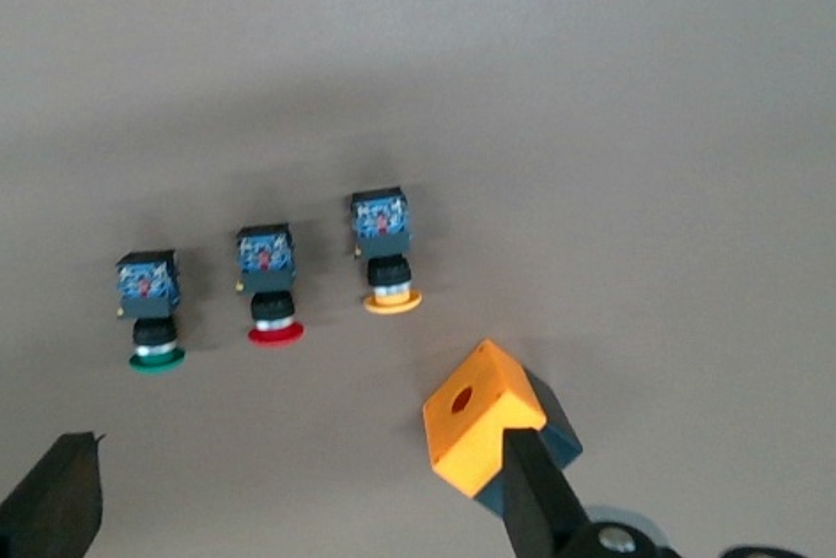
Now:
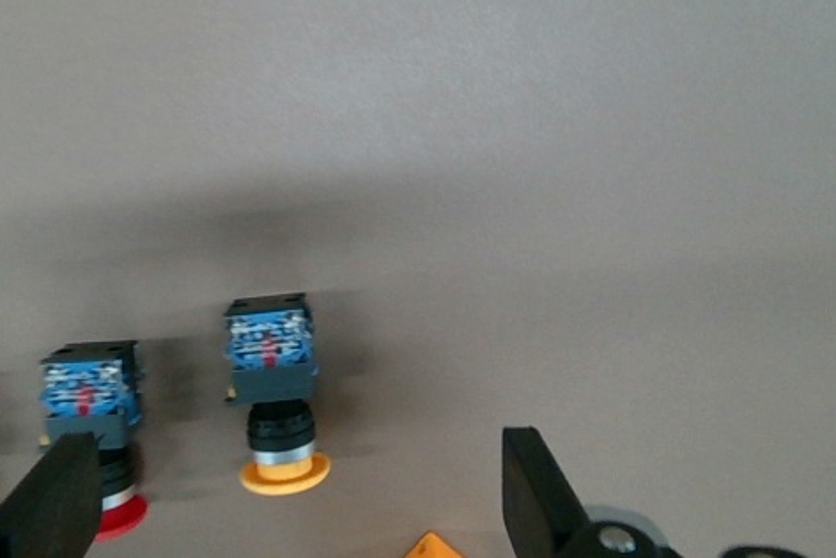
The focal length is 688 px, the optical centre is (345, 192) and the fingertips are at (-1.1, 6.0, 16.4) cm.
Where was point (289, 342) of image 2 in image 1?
[394, 218]
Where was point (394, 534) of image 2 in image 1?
[463, 340]
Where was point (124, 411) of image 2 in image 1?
[290, 266]
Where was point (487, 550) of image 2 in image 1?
[524, 350]
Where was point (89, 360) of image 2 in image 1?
[265, 234]
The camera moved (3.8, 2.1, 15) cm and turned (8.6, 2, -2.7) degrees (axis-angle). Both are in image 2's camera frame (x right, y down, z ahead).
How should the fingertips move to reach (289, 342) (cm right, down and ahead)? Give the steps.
Match in image 1: (394, 218)
Lens distortion: small
With the camera's turn undone = (394, 218) rotated by (-8.6, -2, 2.7) degrees = (367, 324)
Shift in x = 367 − 289 = 78 px
Pixels from centre = 367 − 345 = 22 px
Depth = (focal length × move right − pixels from centre × move ahead) / shift = (688 × 3.8 − 22 × 15) / 78 = (2614.4 − 330) / 78 = 2284.4 / 78 = 29.3 cm
Right of the camera = (x − centre x) × depth / focal length = (289 − 345) × 29.3 / 688 = -2.4 cm
Down from the camera = (y − centre y) × depth / focal length = (342 − 192) × 29.3 / 688 = 6.4 cm
Offset = (right, down, depth) − fingertips = (-2.4, 6.4, 29.3) − (-1.1, 6.0, 16.4) = (-1.3, 0.4, 12.9) cm
Is that point where the fingertips would close? no
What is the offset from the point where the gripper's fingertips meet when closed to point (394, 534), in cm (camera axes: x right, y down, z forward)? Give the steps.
Match in image 1: (463, 340)
Lens distortion: small
With the camera's turn undone = (463, 340) rotated by (-8.6, -2, 2.7) degrees = (433, 457)
Shift in y = 457 − 534 = -77 px
Pixels from centre = 457 − 192 = 265 px
Depth = (focal length × move down − pixels from centre × move ahead) / shift = (688 × 2.1 − 265 × 15) / (-77) = (1444.8 − 3975) / (-77) = -2530.2 / (-77) = 32.9 cm
Right of the camera = (x − centre x) × depth / focal length = (394 − 345) × 32.9 / 688 = 2.3 cm
Down from the camera = (y − centre y) × depth / focal length = (534 − 192) × 32.9 / 688 = 16.4 cm
Offset = (right, down, depth) − fingertips = (2.3, 16.4, 32.9) − (-1.1, 6.0, 16.4) = (3.4, 10.4, 16.5) cm
Is that point where the fingertips would close? no
